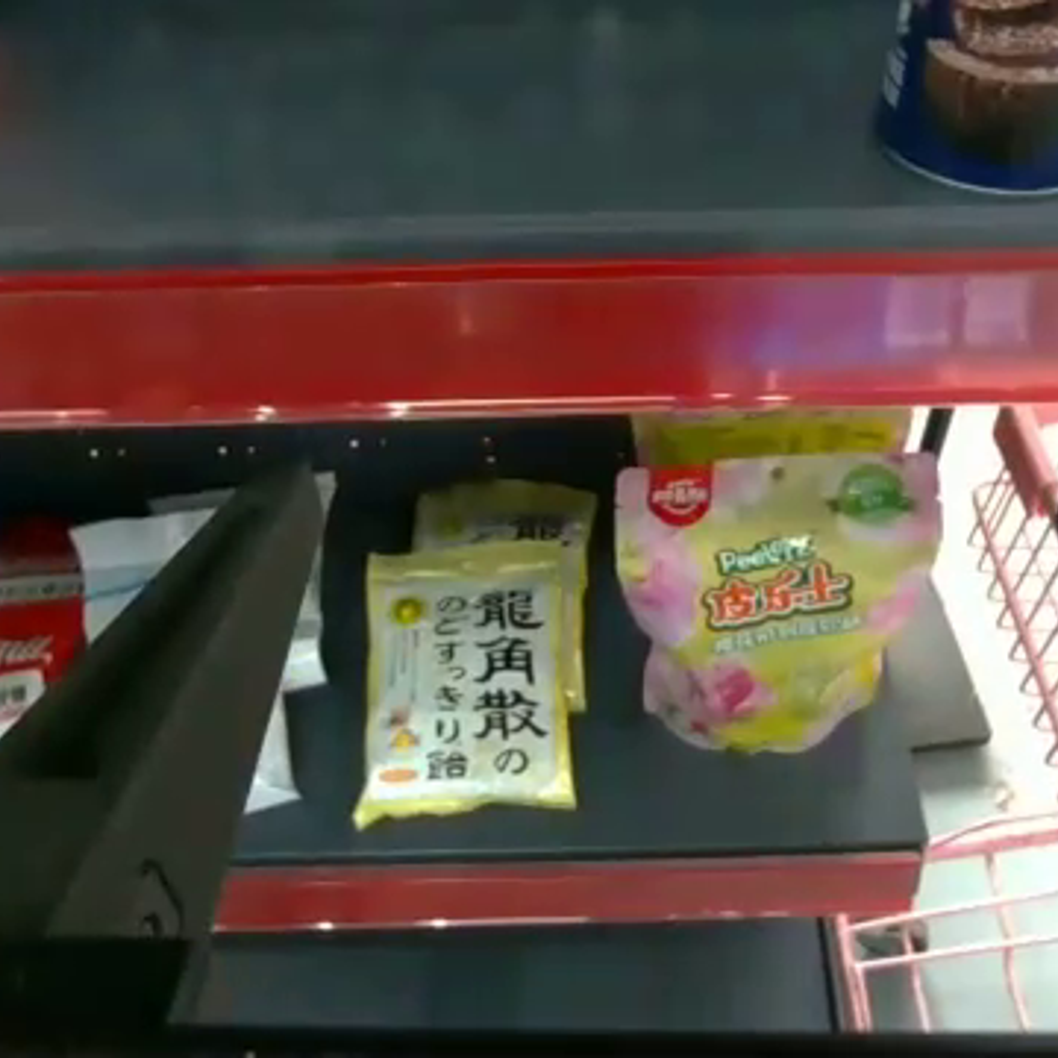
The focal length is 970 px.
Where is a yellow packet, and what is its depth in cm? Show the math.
Pixel: (468, 603)
Edges: (368, 686), (559, 681)
Span in pixels = √((559 − 368)² + (686 − 681)²) = 191 px
Actual span ≈ 12.0 cm
Distance = focal length × actual span / span in pixels = 970 × 12.0 / 191 = 60.9 cm
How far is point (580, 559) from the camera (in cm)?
66.9
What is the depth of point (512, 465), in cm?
71.3
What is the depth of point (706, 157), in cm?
25.6
